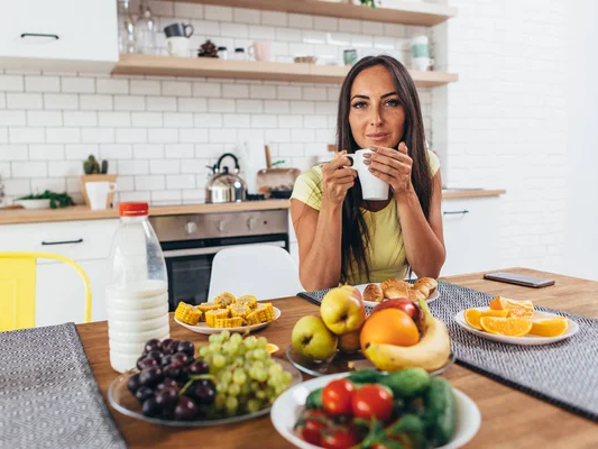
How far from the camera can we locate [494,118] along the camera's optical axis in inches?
171

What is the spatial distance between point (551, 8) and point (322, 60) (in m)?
2.09

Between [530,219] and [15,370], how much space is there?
4.29m

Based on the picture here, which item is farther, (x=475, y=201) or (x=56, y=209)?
(x=475, y=201)

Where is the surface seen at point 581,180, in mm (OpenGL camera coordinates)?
(2374, 372, -4733)

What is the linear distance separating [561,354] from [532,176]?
384 cm

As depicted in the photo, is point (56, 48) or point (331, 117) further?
point (331, 117)

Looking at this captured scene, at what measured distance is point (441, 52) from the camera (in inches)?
163

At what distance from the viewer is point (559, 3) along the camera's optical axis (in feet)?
14.9

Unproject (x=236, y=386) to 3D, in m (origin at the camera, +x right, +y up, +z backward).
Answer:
(-0.09, -0.22, -0.76)

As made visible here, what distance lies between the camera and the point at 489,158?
4.34m

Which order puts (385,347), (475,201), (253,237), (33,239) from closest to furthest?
(385,347) → (33,239) → (253,237) → (475,201)

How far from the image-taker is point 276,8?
3636 millimetres

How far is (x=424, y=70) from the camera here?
394cm

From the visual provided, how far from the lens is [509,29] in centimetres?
435

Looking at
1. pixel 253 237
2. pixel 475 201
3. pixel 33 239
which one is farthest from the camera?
pixel 475 201

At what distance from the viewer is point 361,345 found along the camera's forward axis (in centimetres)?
93

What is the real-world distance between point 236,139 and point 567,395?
3045 millimetres

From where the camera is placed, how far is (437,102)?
422cm

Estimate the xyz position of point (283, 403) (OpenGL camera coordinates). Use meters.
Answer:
(-0.02, -0.24, -0.75)

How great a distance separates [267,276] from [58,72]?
209cm

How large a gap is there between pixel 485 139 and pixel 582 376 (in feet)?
11.9

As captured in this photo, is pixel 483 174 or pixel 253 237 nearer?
pixel 253 237
